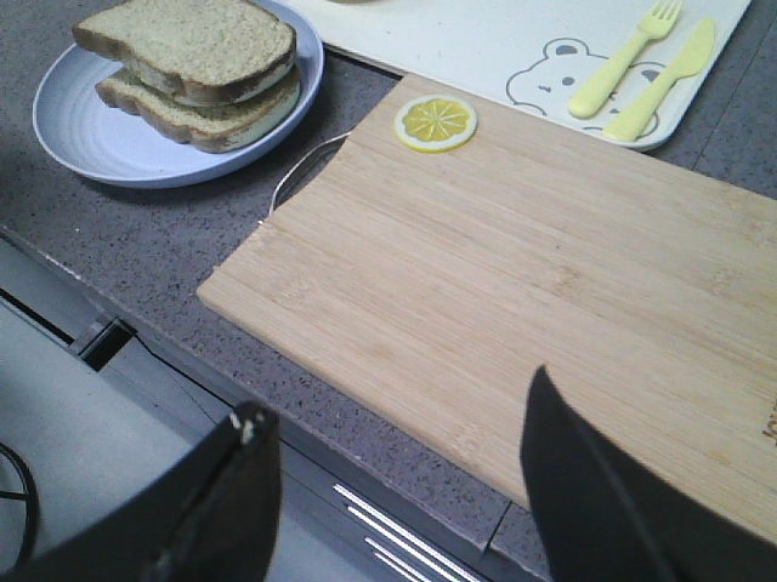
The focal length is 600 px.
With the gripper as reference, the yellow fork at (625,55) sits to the right.
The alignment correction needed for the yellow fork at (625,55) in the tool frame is 18.0 centimeters to the right and 6.8 centimeters up.
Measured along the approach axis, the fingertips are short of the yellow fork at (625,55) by 39.9 centimeters.
